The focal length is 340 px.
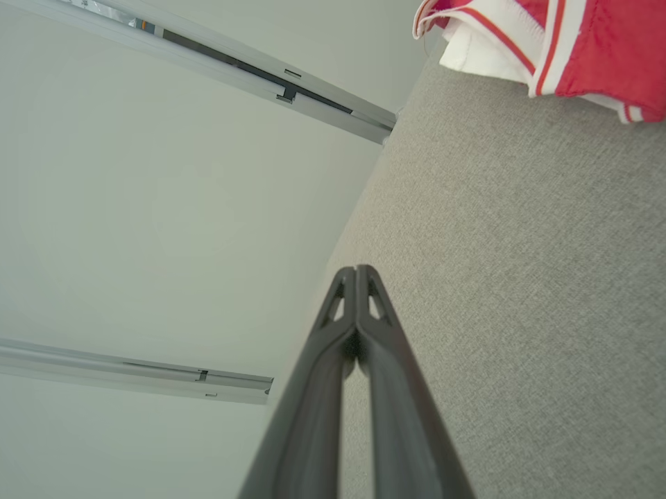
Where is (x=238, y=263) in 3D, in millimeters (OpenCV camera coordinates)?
(-268, 41, 991)

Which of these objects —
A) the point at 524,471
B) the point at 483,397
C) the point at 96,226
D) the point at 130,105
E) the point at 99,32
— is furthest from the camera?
the point at 96,226

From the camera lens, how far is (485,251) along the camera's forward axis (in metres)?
0.217

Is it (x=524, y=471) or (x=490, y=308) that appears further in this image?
(x=490, y=308)

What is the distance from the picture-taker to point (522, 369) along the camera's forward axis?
17.7cm

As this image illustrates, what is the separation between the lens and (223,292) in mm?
1049

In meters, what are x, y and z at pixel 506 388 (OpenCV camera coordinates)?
(0.095, 0.076, 0.183)

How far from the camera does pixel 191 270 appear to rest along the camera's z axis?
3.241 feet

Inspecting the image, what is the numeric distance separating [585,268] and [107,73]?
2.822ft

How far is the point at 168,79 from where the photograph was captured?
703 mm

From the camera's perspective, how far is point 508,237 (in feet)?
0.669

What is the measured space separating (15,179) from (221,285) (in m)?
0.545

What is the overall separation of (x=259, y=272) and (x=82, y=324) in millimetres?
584

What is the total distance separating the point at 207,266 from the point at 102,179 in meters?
0.335

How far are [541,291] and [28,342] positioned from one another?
1.432 m

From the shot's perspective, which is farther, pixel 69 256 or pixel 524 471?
pixel 69 256

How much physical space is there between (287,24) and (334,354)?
755mm

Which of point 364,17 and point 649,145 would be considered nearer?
point 649,145

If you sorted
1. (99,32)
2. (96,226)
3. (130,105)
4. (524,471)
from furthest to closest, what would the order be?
(96,226), (130,105), (99,32), (524,471)

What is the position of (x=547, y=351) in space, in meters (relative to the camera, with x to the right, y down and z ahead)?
(0.107, 0.051, 0.167)

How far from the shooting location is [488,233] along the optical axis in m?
0.219

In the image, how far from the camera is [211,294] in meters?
1.048

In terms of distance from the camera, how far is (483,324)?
205 millimetres
